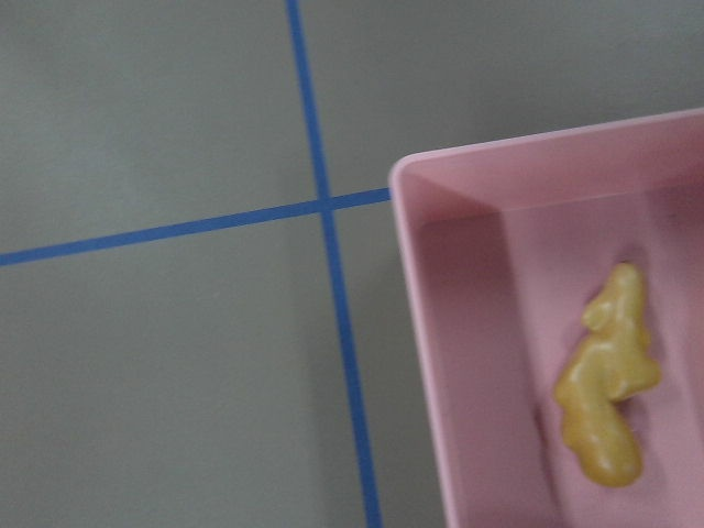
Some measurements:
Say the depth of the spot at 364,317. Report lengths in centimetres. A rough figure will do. 36cm
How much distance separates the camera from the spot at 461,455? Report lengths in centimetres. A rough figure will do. 33cm
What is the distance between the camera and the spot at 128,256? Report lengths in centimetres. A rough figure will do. 39cm
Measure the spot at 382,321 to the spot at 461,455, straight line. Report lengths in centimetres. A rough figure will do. 10cm
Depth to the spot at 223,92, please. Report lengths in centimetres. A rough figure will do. 41cm
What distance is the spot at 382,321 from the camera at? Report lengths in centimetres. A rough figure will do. 36cm
